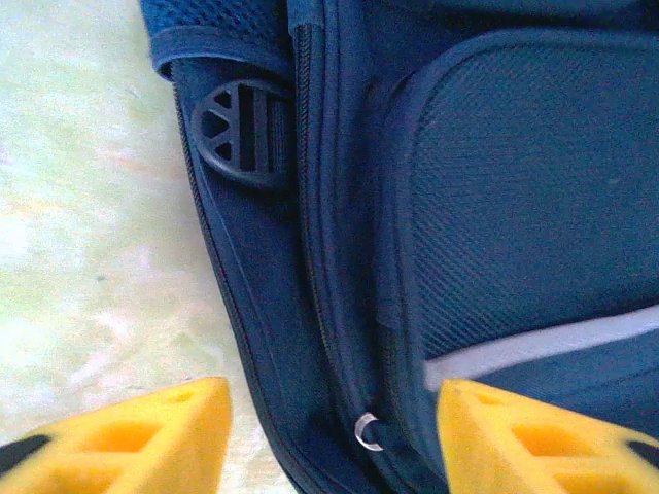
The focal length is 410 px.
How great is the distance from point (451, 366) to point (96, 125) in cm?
14.0

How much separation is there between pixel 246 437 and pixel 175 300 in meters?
0.061

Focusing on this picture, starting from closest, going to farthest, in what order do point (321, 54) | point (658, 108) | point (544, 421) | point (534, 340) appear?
point (544, 421)
point (321, 54)
point (534, 340)
point (658, 108)

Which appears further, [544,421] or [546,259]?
[546,259]

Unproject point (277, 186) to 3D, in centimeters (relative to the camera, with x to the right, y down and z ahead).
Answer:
(-1.6, -1.8, 12.1)

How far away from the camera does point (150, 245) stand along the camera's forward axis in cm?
14.3

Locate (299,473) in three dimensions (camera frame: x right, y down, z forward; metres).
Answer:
(-0.010, 0.073, 0.129)

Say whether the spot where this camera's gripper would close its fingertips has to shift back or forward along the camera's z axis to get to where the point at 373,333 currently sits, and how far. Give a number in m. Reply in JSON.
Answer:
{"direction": "forward", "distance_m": 0.026}

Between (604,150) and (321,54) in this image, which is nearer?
(321,54)

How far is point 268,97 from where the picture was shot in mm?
120

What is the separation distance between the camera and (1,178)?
0.411 ft

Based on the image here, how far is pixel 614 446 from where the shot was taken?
6.2cm

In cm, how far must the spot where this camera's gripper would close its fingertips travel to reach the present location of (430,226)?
5.1

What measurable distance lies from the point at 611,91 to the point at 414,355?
12.3cm

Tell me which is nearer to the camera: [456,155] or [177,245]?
[456,155]

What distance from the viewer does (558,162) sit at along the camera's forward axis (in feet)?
0.451

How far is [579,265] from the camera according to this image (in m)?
0.142

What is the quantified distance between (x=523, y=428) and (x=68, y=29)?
0.562 feet

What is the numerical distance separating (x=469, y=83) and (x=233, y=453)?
155 mm

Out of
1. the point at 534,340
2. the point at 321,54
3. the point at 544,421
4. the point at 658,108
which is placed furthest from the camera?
the point at 658,108

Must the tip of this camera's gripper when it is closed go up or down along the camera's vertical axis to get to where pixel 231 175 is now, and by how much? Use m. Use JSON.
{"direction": "up", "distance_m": 0.050}

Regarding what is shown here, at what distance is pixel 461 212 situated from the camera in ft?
0.403

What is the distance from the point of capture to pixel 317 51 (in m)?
0.112

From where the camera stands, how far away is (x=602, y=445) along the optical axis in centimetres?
6.3

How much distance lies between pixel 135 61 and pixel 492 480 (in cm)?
16.0

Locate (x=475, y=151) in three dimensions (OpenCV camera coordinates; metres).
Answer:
(0.045, -0.029, 0.125)

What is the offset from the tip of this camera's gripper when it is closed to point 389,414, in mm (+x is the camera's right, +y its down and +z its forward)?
(17, 21, 28)
